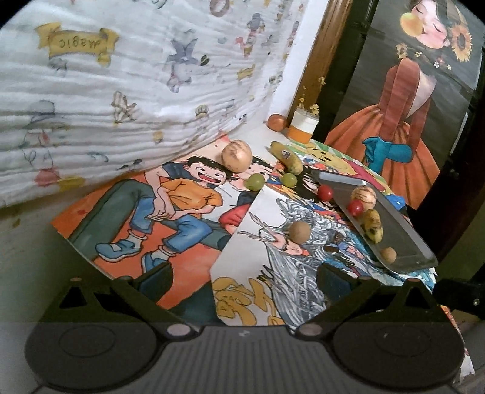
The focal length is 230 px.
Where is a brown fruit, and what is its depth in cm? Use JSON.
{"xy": [275, 121], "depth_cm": 69.0}
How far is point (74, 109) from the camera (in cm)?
11.9
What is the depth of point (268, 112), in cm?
72.5
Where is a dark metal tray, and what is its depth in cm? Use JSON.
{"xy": [400, 239], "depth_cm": 35.9}
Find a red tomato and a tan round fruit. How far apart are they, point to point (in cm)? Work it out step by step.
Red tomato: at (325, 193), depth ≈ 37.5 cm
Tan round fruit: at (236, 155), depth ≈ 33.5 cm
Offset across the image ≈ 16.1 cm
Depth offset = 37.5 - 33.5 = 4.0 cm
Straight-line distance = √(offset across the image² + depth offset²) = √(16.1² + 4.0²) = 16.6 cm
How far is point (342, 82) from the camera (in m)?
0.784
